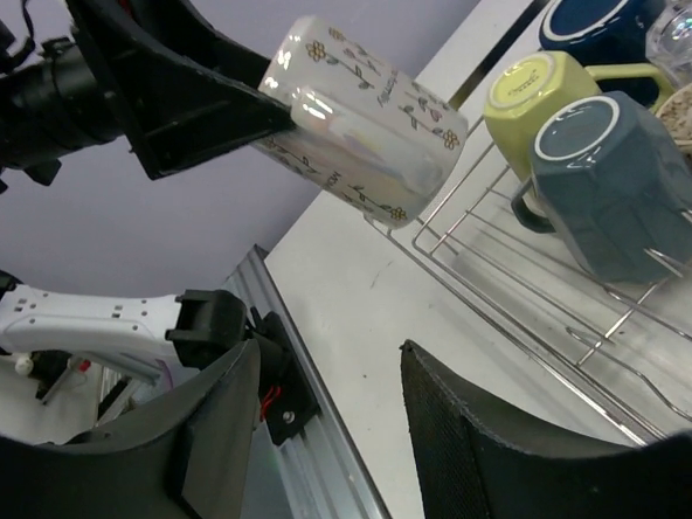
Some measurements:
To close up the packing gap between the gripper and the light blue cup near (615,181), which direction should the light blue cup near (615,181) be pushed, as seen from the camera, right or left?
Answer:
Left.
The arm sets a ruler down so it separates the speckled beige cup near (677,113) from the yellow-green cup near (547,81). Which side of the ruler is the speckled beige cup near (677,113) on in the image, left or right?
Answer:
Right.
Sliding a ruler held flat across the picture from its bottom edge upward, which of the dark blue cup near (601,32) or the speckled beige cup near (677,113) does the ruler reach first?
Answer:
The speckled beige cup.
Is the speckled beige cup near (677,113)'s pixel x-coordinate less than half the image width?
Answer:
No.
